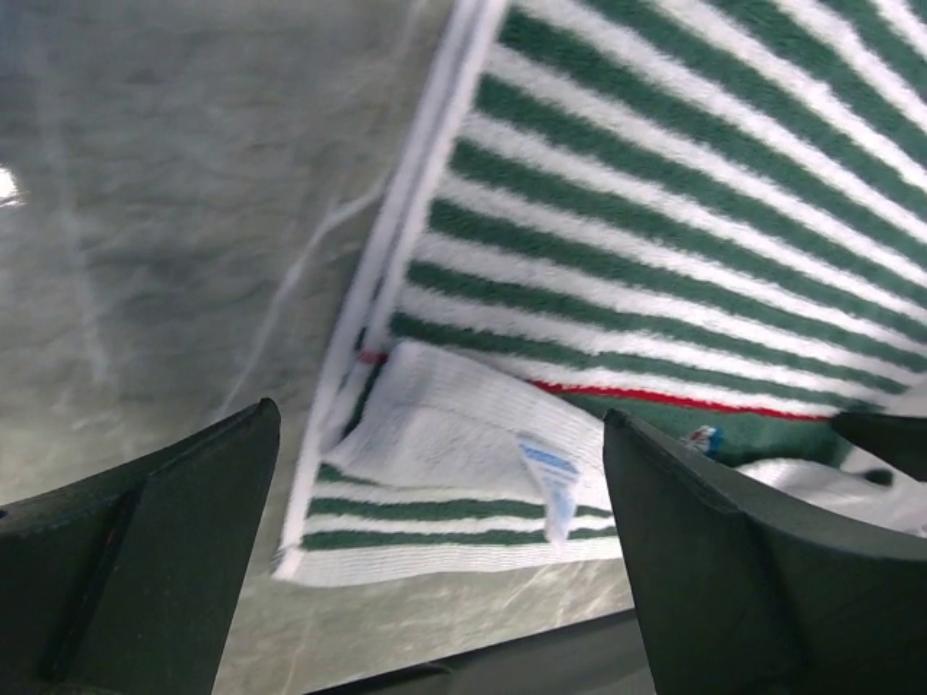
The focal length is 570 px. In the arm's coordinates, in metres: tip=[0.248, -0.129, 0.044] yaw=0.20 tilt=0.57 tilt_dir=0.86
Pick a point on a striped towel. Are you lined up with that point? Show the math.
Striped towel: at (668, 228)
Where the gripper would land: (402, 369)
Error right in the image ≈ 0.099 m
Error up in the image ≈ 0.029 m
Image right, in the arm's axes = (cos(yaw), sin(yaw)) = (cos(0.20), sin(0.20)) = (0.980, 0.199)
Image up, in the arm's axes = (-sin(yaw), cos(yaw)) = (-0.199, 0.980)
Move = error right · image right + error up · image up = 0.099 · (0.980, 0.199) + 0.029 · (-0.199, 0.980) = (0.091, 0.048) m
Target = tip + move = (0.248, -0.129) + (0.091, 0.048) = (0.339, -0.081) m
Distance to move = √(0.091² + 0.048²) = 0.103 m
Lined up (within 0.02 m)? 0.103 ≥ 0.02, so no
